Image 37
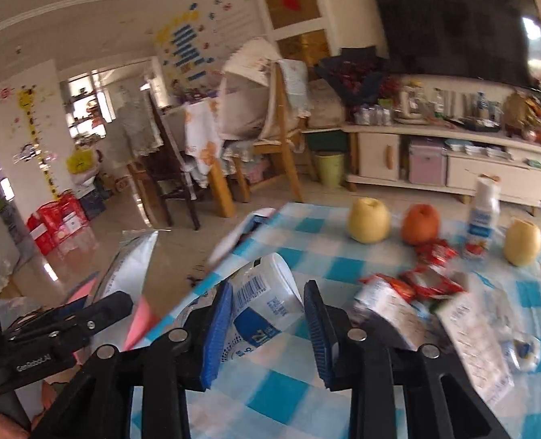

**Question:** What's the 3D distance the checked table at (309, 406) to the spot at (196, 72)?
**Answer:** Approx. 2.63 m.

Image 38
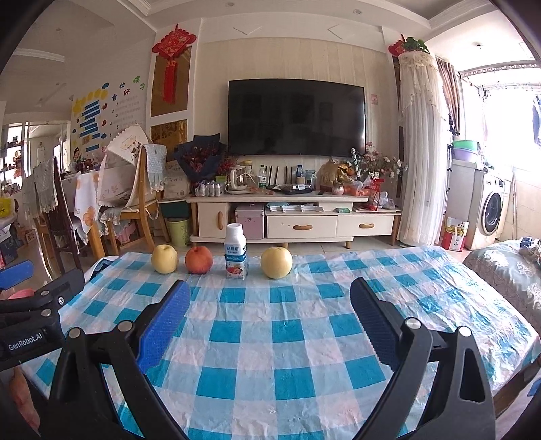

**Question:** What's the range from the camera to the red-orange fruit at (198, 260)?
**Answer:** Approx. 0.50 m.

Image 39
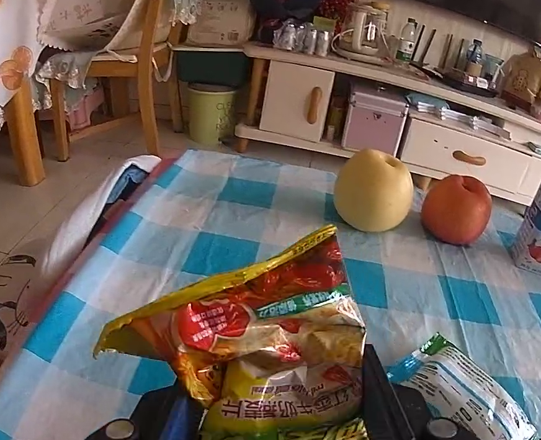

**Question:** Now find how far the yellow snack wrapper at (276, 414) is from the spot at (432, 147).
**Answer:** Approx. 1.43 m.

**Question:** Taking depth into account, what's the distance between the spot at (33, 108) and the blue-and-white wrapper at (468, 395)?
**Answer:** Approx. 1.52 m.

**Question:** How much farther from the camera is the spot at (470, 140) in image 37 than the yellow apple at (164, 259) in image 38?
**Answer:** 0.54 m.

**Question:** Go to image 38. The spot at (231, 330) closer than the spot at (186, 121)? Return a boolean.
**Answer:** True

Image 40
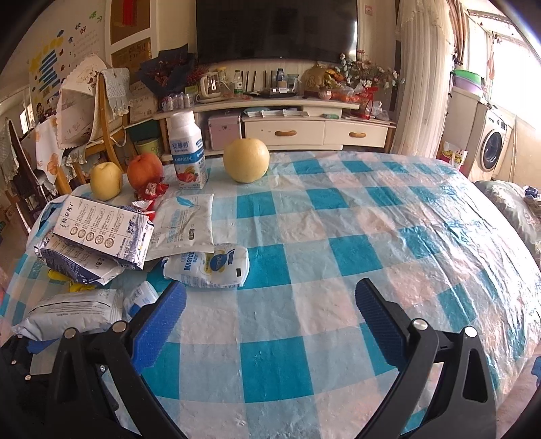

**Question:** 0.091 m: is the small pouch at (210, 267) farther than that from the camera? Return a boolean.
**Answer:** True

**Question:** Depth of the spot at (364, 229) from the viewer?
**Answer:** Approx. 0.26 m.

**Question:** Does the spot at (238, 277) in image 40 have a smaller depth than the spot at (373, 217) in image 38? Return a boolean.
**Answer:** True

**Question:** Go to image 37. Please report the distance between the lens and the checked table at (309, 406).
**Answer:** Approx. 0.20 m.

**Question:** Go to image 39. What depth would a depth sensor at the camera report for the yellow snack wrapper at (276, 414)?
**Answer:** Approx. 0.09 m.

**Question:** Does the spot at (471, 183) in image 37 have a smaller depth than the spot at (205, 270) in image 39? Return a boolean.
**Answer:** False

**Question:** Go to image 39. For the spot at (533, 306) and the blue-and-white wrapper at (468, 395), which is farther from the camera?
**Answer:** The spot at (533, 306).

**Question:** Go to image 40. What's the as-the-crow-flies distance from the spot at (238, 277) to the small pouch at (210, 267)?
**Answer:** Approx. 0.03 m.

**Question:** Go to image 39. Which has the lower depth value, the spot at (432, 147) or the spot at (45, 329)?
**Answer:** The spot at (45, 329).

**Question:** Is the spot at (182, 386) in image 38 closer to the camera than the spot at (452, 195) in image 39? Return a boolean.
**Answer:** True

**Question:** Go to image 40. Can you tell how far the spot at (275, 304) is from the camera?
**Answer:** Approx. 0.19 m.

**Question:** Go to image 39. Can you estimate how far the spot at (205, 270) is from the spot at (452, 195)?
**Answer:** Approx. 0.25 m.

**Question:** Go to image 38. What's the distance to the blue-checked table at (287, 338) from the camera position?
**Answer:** Approx. 0.32 m.

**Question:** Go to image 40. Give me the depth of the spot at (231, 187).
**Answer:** Approx. 0.34 m.

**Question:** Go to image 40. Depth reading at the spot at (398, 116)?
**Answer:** Approx. 1.26 m.

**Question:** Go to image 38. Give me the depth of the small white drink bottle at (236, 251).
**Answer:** Approx. 0.48 m.

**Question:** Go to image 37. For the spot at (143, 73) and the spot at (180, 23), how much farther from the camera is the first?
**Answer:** Approx. 1.90 m.

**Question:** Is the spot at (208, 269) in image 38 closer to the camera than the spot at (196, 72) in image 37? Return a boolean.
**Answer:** True

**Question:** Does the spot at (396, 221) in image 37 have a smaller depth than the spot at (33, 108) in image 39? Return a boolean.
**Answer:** True

